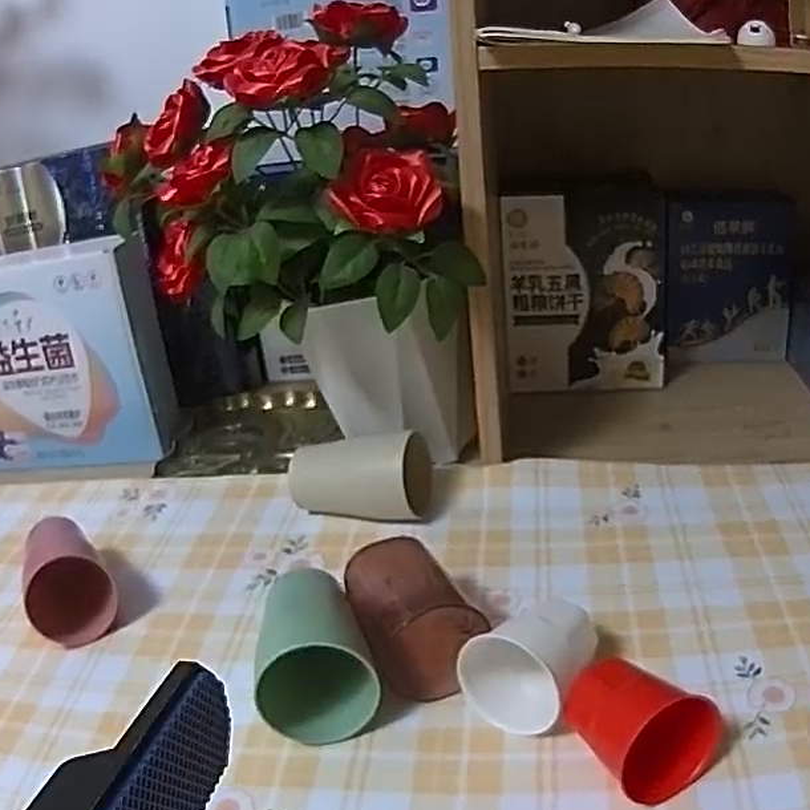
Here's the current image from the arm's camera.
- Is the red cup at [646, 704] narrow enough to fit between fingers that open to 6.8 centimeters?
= Yes.
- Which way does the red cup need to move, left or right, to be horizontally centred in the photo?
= left
